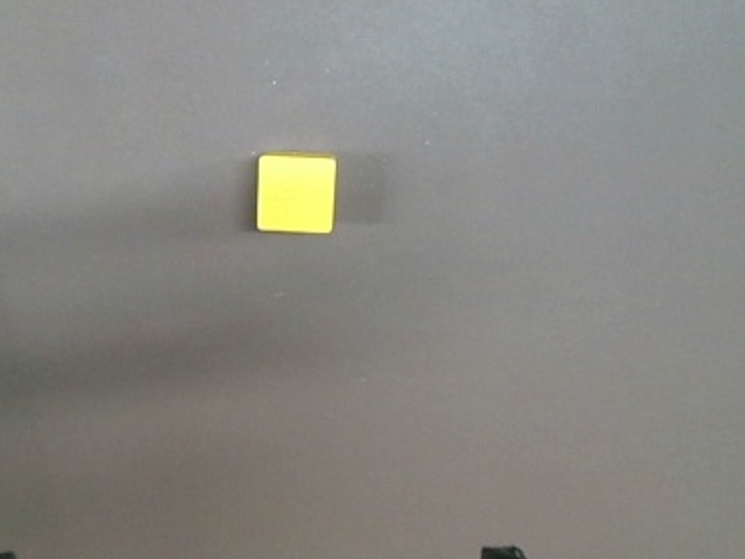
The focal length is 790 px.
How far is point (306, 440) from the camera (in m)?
0.61
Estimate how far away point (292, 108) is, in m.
0.55
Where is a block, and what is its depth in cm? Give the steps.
Position in the image: (298, 191)
Edges: (256, 194), (335, 194)
Span in the image = 335 - 256 = 79 px
True span ≈ 5.2 cm
Distance from the camera = focal length · true span / span in the image = 790 · 5.2 / 79 = 52.0 cm
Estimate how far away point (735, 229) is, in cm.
55.7
